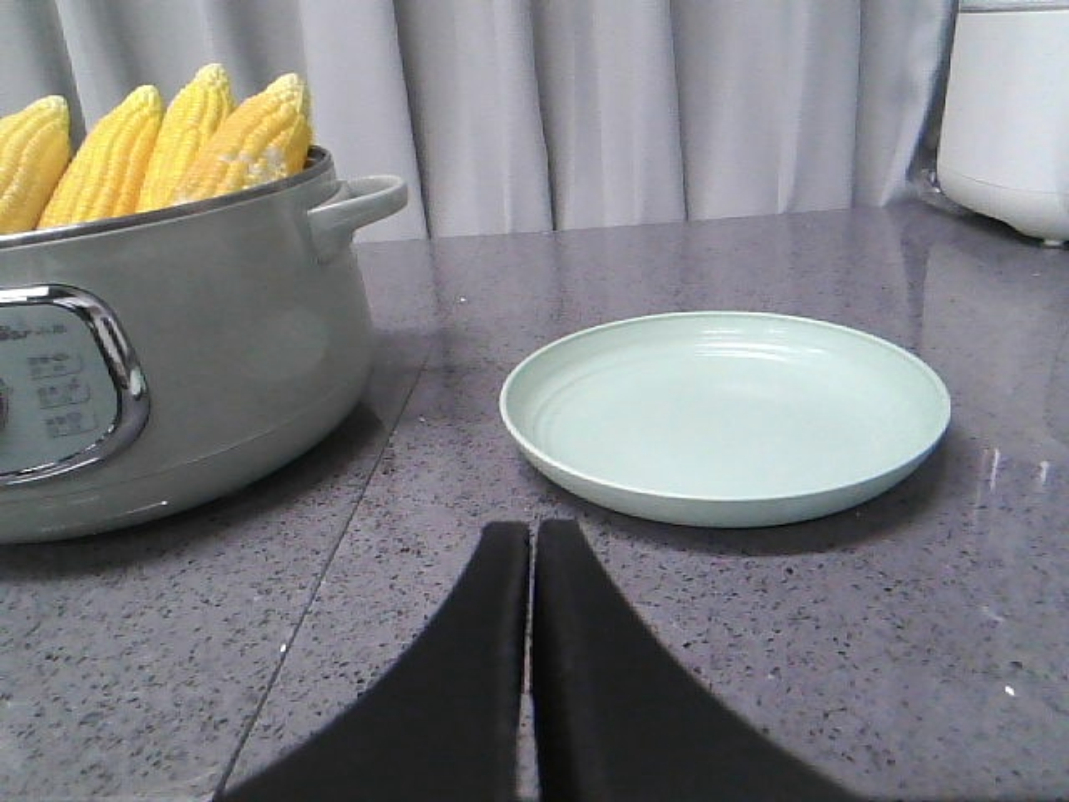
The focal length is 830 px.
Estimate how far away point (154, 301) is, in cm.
31.3
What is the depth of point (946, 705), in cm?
24.0
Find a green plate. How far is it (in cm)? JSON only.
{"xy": [727, 411], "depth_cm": 40.5}
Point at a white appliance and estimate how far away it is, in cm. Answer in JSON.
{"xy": [1008, 101], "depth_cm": 60.2}
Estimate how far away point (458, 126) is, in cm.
78.9
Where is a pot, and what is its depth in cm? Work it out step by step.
Location: (167, 386)
Opposite edges: (159, 211), (239, 488)
Size in pixels = √((239 - 159)² + (488 - 211)²) = 288 px
Actual size ≈ 12.0 cm
Distance from the camera = focal length · actual size / size in pixels = 830 · 12.0 / 288 = 34.6 cm
